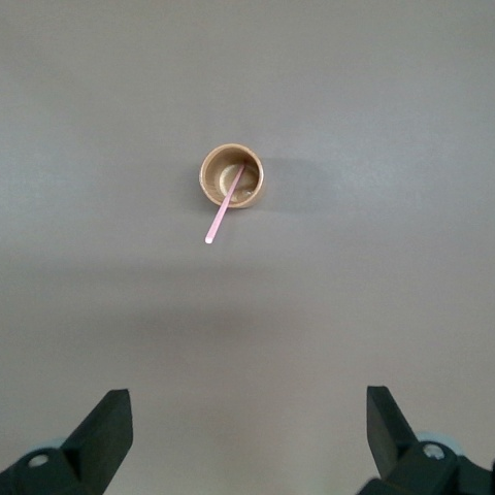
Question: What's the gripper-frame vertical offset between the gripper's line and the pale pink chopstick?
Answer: 4.0 cm up

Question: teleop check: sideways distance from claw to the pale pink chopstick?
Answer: 6.2 cm to the left

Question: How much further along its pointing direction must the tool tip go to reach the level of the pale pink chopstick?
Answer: 33.0 cm

